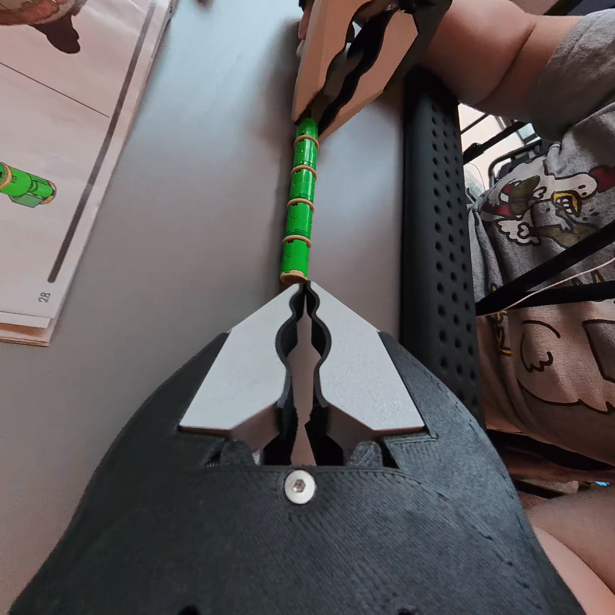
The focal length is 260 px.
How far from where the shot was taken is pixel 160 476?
2.19 inches

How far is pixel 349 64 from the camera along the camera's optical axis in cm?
20.9

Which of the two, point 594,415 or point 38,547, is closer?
point 38,547

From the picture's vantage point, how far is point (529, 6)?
441 millimetres

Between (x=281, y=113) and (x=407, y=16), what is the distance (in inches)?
4.08

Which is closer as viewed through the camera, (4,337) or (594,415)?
(4,337)

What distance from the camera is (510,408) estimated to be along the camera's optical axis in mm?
297

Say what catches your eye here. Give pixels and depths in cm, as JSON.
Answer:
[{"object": "open instruction booklet", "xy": [50, 116], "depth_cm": 10.7}, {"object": "grey table", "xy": [199, 199], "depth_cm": 13.8}, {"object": "green lego rod", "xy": [299, 203], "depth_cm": 15.8}]

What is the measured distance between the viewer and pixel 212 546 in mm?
43

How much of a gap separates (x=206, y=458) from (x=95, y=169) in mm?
130

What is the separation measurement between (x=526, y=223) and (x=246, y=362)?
0.354 metres

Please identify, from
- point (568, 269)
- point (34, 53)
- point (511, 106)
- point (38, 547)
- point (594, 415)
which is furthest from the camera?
point (511, 106)

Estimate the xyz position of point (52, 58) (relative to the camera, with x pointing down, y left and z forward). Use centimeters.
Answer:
(-10.6, 10.8, 10.9)

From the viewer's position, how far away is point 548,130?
0.330 metres

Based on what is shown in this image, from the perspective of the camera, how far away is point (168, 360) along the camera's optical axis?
0.114 meters

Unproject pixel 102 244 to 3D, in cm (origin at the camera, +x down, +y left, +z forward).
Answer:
(-2.7, 8.7, 11.0)

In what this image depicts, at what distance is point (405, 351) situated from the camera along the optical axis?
87mm

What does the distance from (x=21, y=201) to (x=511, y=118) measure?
52.1cm
